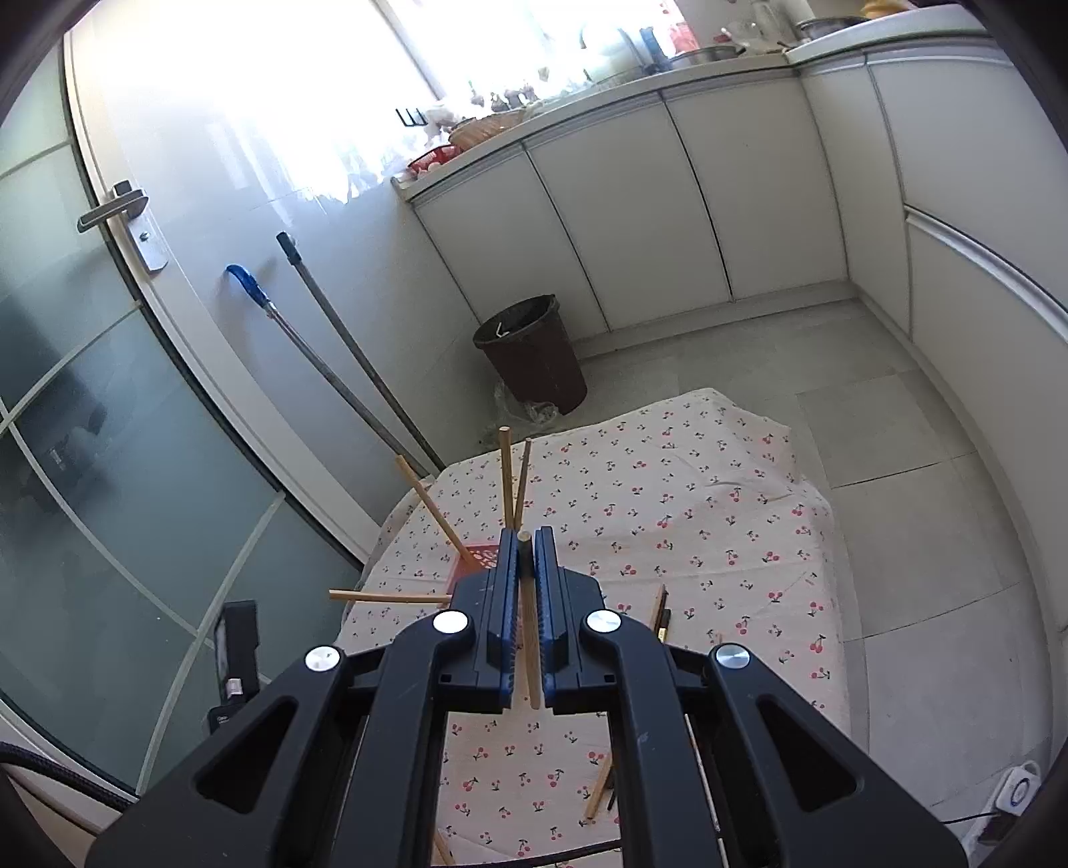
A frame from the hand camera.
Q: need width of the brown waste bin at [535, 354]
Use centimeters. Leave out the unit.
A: 22.1
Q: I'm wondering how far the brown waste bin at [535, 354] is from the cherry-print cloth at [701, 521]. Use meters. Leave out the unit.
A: 0.745
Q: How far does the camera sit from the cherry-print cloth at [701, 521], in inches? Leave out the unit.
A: 16.2
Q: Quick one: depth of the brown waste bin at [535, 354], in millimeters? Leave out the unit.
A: 1066
